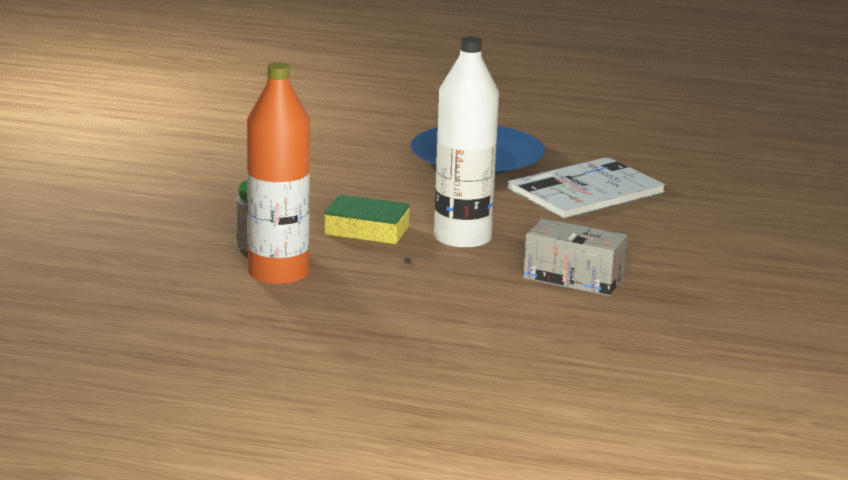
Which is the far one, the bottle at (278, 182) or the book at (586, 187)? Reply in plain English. Comparing the bottle at (278, 182) with the book at (586, 187), the object at greater depth is the book.
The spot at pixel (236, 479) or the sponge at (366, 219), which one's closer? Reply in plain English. Of the sponge at (366, 219) and the spot at pixel (236, 479), the camera is closer to the spot at pixel (236, 479).
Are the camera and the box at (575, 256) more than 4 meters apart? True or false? False.
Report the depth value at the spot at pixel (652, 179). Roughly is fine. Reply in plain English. Seen from the camera, the spot at pixel (652, 179) lies at a depth of 3.0 meters.
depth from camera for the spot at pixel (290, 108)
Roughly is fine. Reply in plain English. The scene depth at the spot at pixel (290, 108) is 2.6 meters.
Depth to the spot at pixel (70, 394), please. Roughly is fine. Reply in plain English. The spot at pixel (70, 394) sits 2.3 meters from the camera.
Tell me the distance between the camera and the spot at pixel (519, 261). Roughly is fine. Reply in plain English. From where the picture was taken, the spot at pixel (519, 261) is about 2.8 meters away.
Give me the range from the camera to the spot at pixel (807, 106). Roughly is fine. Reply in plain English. From where the picture was taken, the spot at pixel (807, 106) is about 3.4 meters away.
